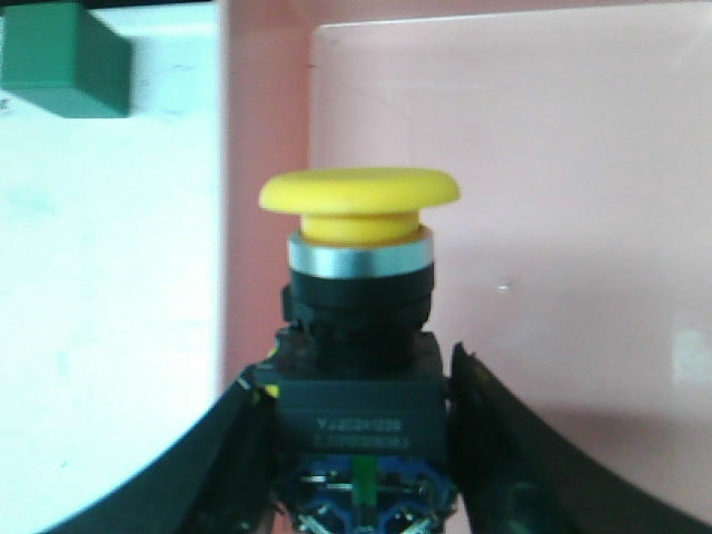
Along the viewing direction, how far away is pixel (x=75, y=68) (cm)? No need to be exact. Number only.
30
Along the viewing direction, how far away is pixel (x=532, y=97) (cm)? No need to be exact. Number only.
29
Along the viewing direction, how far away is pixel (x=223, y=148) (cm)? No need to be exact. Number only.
21
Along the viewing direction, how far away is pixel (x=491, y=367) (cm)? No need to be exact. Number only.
28
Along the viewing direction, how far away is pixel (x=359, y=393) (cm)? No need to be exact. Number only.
9
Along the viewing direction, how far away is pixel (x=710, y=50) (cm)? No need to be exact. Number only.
28
